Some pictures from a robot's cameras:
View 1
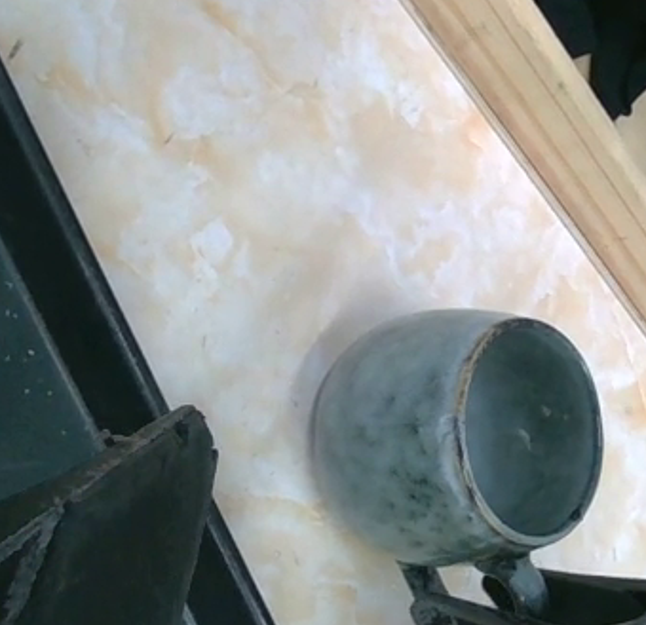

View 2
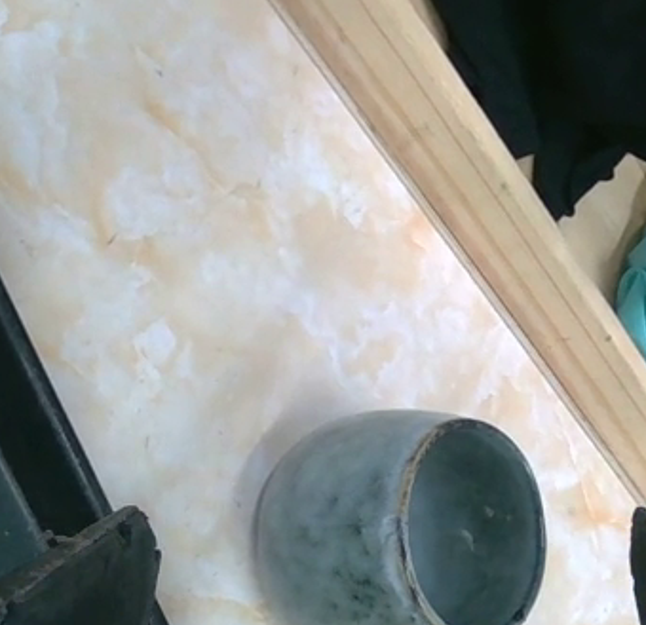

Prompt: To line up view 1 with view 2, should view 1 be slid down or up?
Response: down

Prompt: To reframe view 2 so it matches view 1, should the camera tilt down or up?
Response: down

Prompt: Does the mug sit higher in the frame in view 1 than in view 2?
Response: yes

